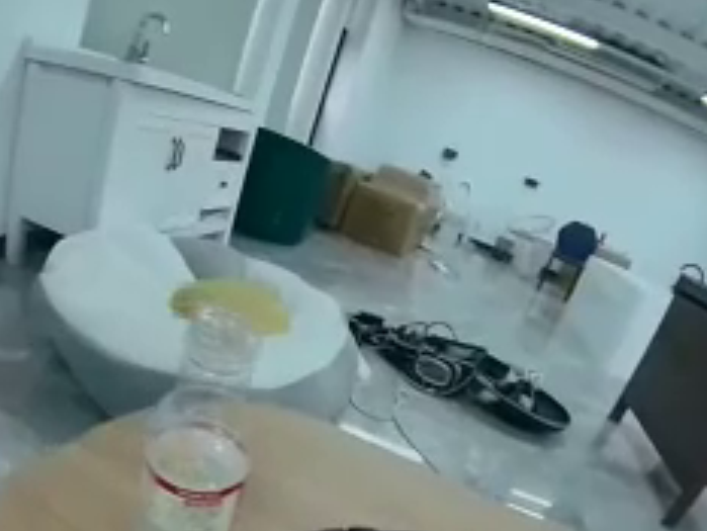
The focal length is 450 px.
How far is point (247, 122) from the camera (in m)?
1.991
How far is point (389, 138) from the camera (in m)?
5.367
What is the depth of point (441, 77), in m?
4.995
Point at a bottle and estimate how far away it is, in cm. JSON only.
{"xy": [198, 459], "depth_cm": 23.5}
